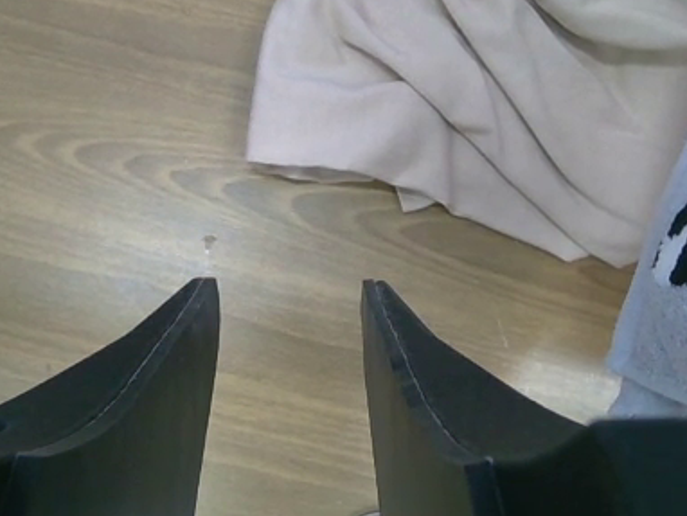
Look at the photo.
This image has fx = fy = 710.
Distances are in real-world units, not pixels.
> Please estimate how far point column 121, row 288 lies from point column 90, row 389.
Around 26.9 centimeters, point to point.
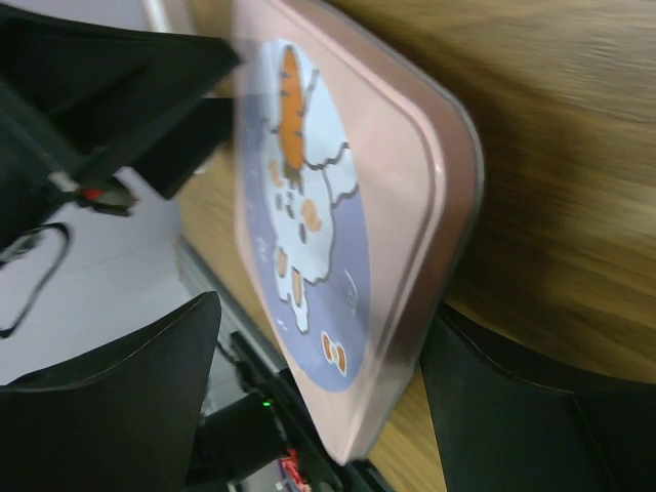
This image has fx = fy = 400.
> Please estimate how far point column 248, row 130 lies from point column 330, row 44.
Around 10.6 centimeters, point to point.
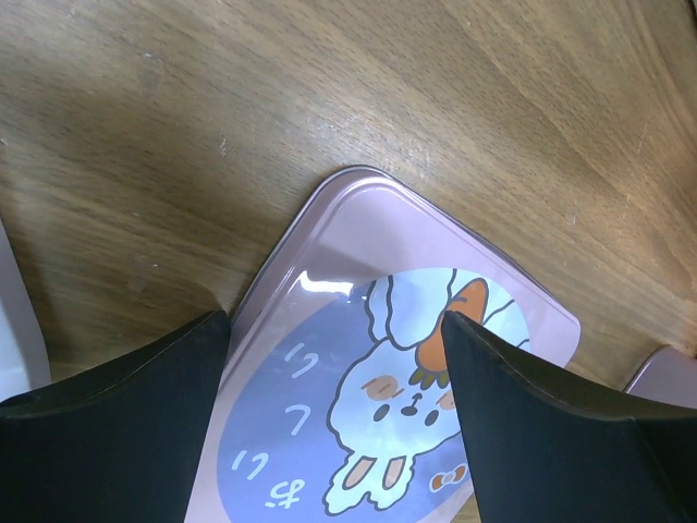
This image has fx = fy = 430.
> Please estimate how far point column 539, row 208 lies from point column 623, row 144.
Around 5.6 centimeters, point to point.
